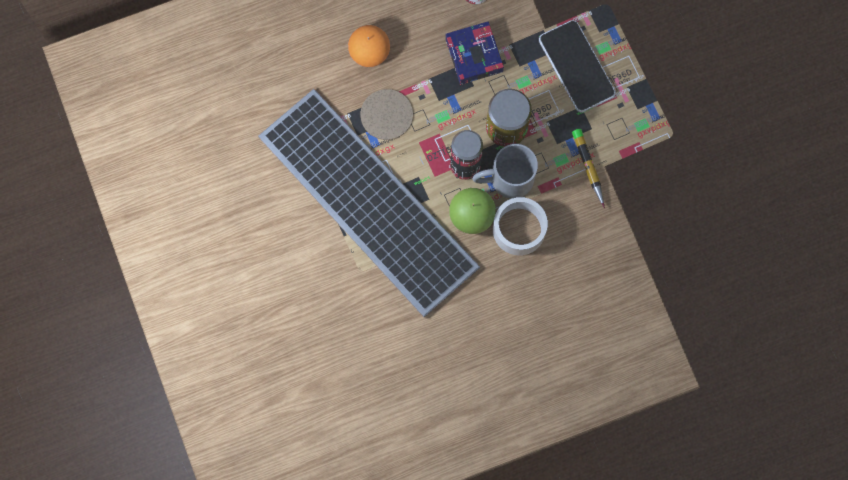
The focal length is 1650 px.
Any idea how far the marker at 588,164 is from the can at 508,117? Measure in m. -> 0.18 meters
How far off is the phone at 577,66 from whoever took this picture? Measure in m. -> 2.92 meters
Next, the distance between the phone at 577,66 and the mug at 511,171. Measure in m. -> 0.23 meters
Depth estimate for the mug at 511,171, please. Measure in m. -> 2.88 meters
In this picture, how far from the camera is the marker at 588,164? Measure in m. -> 2.87 meters
